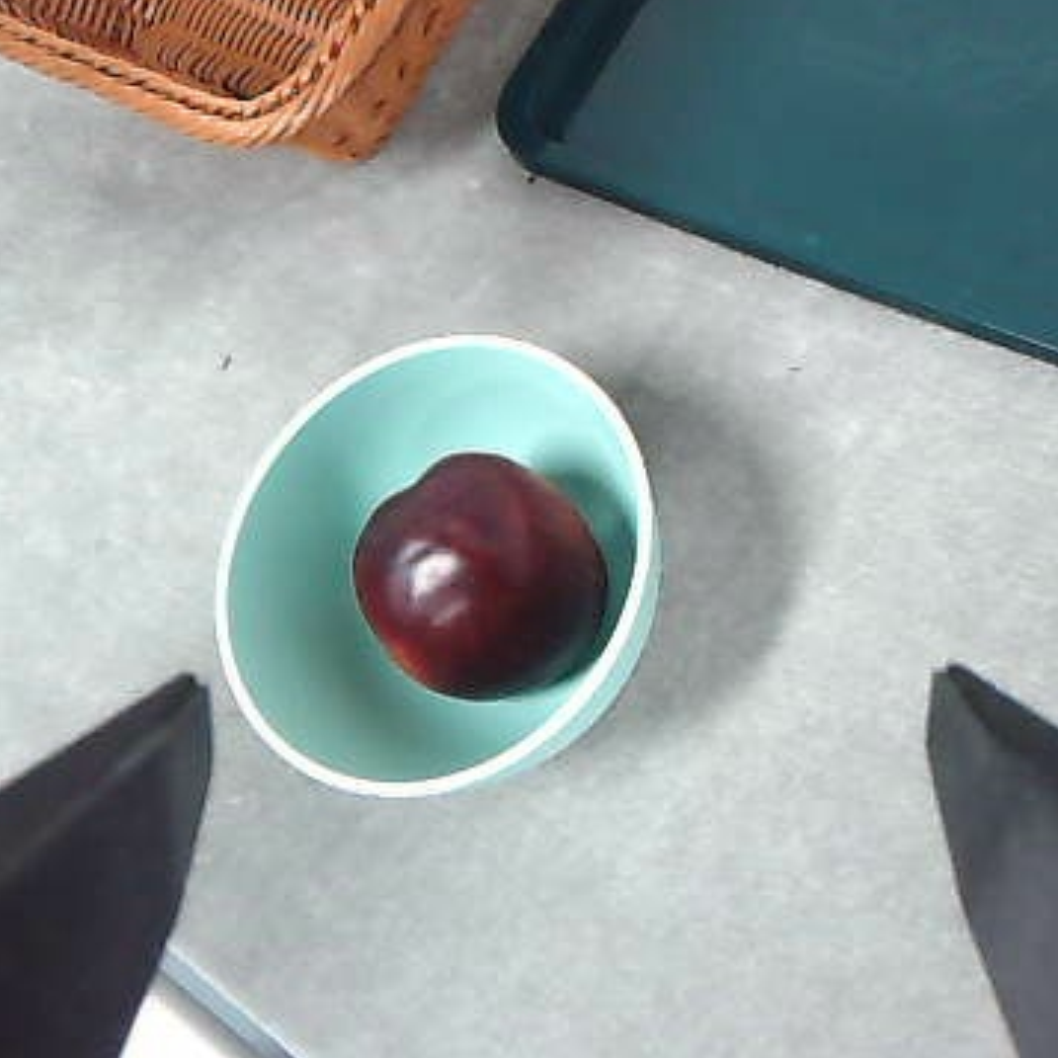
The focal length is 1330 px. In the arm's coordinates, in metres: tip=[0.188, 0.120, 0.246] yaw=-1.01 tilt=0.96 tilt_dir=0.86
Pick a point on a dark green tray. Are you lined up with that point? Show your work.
Dark green tray: at (1020, 75)
Where the gripper would land if it went straight down: (945, 989)
Error right in the image ~ 0.057 m
Error up in the image ~ 0.242 m
Image right, in the arm's axes = (cos(yaw), sin(yaw)) = (cos(-1.01), sin(-1.01)) = (0.532, -0.847)
Image up, in the arm's axes = (-sin(yaw), cos(yaw)) = (0.847, 0.532)
Move = error right * image right + error up * image up = 0.057 * (0.532, -0.847) + 0.242 * (0.847, 0.532) = (0.235, 0.080) m
New position = tip + move = (0.188, 0.120) + (0.235, 0.080) = (0.423, 0.200) m
Distance to move = sqrt(0.235**2 + 0.080**2) = 0.248 m
Lined up (within 0.02 m)? 0.248 >= 0.02, so no
